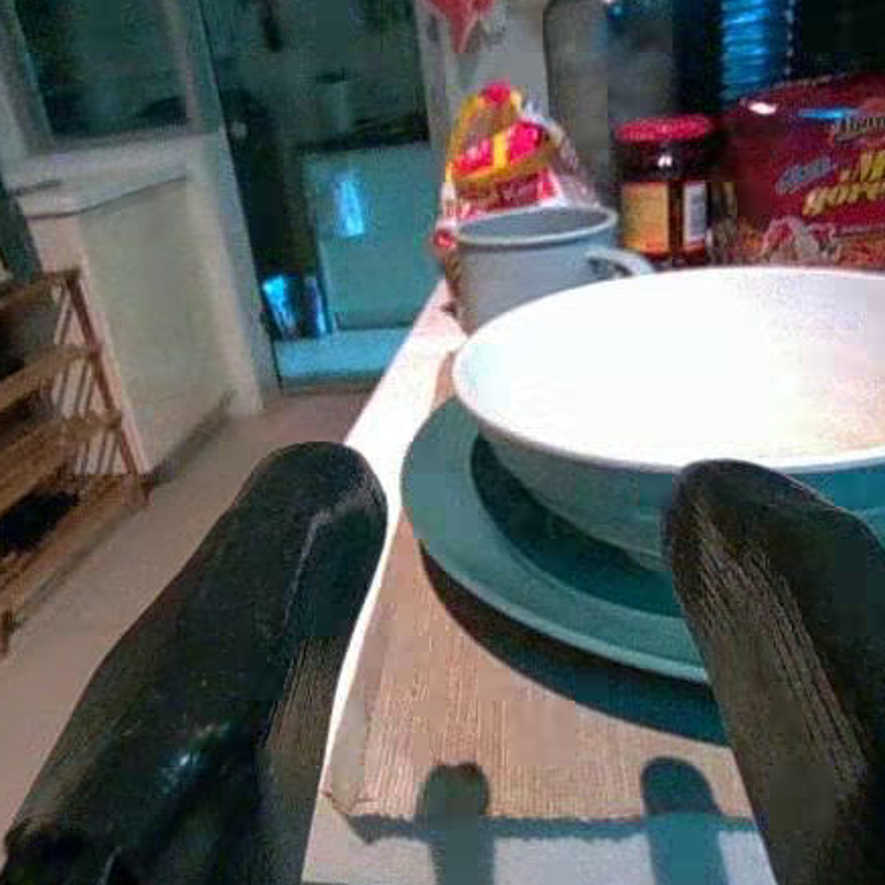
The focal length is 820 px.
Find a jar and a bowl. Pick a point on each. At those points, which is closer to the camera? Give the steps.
Jar: pixel (663, 154), depth ≈ 51.2 cm
Bowl: pixel (875, 387), depth ≈ 25.6 cm
Compare the depths: 25.6 < 51.2
Closer: bowl
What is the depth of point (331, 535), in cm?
8.1
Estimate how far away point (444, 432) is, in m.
0.29
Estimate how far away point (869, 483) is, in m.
0.17
